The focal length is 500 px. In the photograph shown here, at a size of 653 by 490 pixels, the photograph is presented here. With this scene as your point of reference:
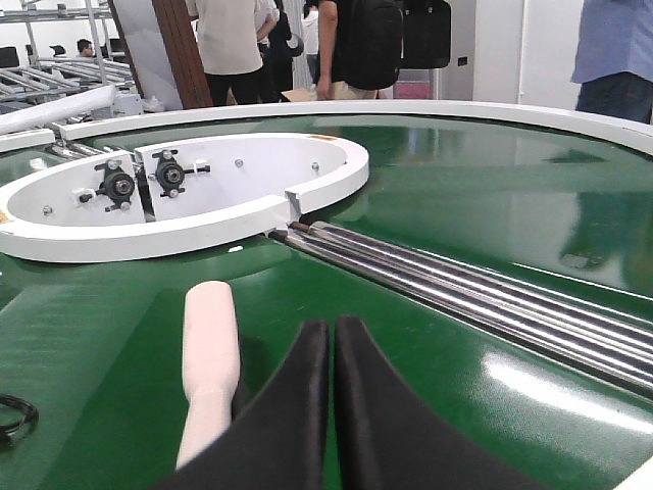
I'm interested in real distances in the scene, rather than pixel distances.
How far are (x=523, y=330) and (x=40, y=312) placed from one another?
1.537 ft

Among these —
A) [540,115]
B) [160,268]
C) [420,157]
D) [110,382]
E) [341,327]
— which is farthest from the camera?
[540,115]

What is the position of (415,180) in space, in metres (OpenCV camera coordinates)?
(0.156, -0.084, 0.876)

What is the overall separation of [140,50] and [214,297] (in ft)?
6.94

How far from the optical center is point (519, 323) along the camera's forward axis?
439mm

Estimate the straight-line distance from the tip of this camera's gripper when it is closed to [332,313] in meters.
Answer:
0.36

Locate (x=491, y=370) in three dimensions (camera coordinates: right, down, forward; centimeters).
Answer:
(12.5, 10.7, 38.3)

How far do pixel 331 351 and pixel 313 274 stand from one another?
0.44m

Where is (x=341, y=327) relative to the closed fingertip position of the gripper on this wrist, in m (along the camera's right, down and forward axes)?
(0.004, -0.006, 0.003)

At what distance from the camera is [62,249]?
2.028 ft

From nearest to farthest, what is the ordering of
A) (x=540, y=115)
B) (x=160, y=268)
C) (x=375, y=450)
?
(x=375, y=450), (x=160, y=268), (x=540, y=115)

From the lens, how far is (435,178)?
0.88 meters

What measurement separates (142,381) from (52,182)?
66.7 centimetres

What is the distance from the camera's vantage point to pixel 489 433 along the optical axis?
32.5 cm

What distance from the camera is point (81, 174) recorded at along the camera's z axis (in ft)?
3.26

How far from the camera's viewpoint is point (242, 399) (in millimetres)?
378

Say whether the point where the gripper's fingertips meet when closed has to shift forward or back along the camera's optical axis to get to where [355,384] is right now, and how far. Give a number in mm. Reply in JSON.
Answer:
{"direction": "back", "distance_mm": 34}

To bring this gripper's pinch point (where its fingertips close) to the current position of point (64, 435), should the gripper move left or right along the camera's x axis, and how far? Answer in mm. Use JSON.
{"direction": "left", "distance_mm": 182}

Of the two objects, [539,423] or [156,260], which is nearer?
[539,423]

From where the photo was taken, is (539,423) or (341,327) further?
(539,423)

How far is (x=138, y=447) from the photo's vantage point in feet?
1.11

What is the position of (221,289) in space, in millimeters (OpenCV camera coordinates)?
(-86, 51, 419)

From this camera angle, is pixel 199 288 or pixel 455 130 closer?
pixel 199 288

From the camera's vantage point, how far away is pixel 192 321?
380 millimetres

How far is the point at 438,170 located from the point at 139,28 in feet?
5.66

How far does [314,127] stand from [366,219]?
0.80 meters

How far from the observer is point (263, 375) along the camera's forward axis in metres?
0.40
